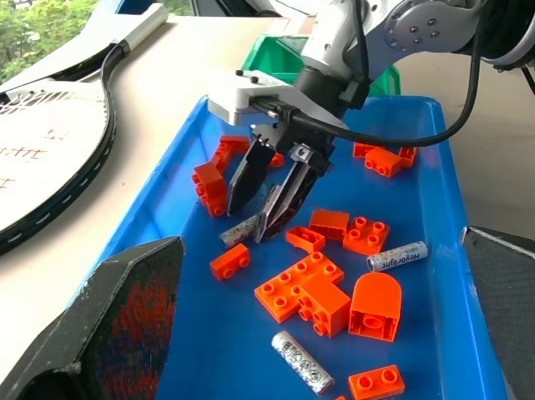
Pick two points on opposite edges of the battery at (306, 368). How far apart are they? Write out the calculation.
Actual span ≈ 4.6 cm
Edges: (274, 336), (328, 389)
Span in the image = √((328 - 274)² + (389 - 336)²) = 76 px
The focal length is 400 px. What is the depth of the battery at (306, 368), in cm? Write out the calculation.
Distance = focal length × actual span / span in the image = 400 × 4.6 / 76 = 24.2 cm
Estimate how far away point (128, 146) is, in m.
0.445
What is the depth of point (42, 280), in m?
0.315
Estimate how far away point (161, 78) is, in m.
0.562
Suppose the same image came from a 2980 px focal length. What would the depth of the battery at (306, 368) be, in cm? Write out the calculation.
Distance = focal length × actual span / span in the image = 2980 × 4.6 / 76 = 180.4 cm
